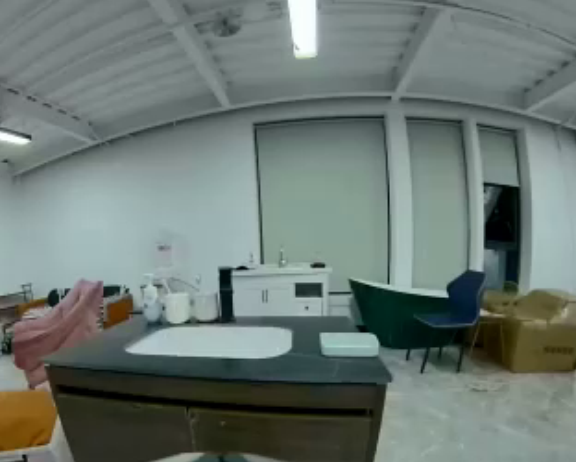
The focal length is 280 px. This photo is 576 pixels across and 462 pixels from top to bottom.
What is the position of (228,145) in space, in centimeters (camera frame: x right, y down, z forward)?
(-70.1, -107.4, 347.4)

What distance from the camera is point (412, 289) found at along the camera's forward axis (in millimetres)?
3160

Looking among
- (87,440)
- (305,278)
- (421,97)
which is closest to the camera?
(87,440)

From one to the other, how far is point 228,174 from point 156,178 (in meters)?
0.959

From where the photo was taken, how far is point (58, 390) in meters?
0.447

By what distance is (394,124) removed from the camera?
3.449 meters

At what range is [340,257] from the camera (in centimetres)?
343.7

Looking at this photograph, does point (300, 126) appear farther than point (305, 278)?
Yes

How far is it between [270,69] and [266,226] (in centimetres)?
175.9

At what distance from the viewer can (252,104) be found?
3.317 meters

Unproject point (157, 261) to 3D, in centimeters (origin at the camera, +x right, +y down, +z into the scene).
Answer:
(-156.0, 31.4, 313.7)

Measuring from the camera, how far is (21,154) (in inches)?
130.98

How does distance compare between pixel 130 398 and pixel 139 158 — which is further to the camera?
pixel 139 158

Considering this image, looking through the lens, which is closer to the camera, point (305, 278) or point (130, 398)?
point (130, 398)

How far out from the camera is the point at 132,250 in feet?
11.059

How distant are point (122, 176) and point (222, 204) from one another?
148.8 centimetres

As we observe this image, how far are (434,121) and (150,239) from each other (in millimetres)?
3883

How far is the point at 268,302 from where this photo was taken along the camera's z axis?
9.226 ft

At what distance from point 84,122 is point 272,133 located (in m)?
2.397

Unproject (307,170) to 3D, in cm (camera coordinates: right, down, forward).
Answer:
(23.9, -72.5, 354.0)

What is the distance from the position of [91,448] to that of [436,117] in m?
4.276

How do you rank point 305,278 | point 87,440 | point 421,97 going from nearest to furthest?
point 87,440, point 305,278, point 421,97

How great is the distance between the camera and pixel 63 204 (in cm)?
348.0
